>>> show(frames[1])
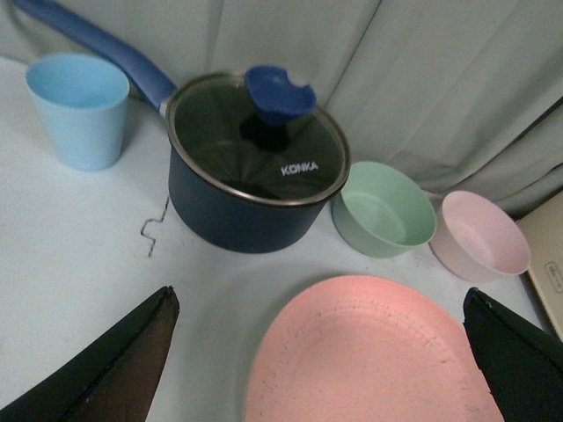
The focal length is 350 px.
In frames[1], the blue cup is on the left.
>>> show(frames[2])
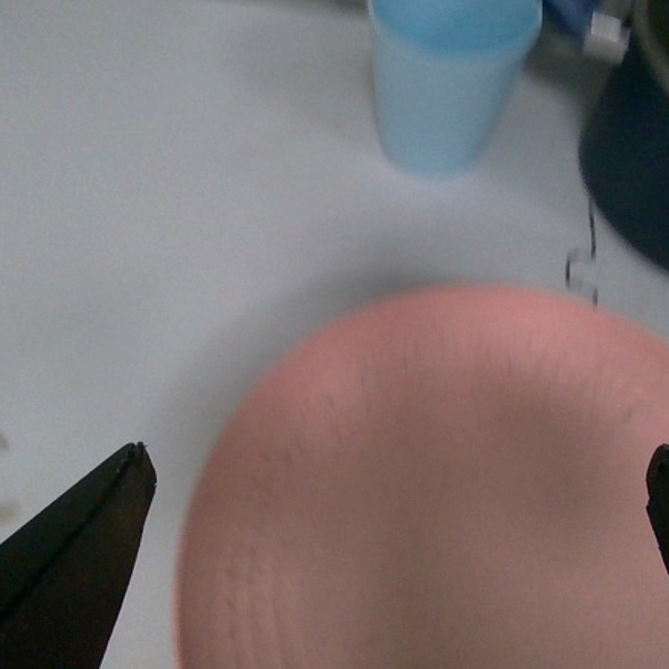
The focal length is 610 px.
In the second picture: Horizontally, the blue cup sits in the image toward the right.
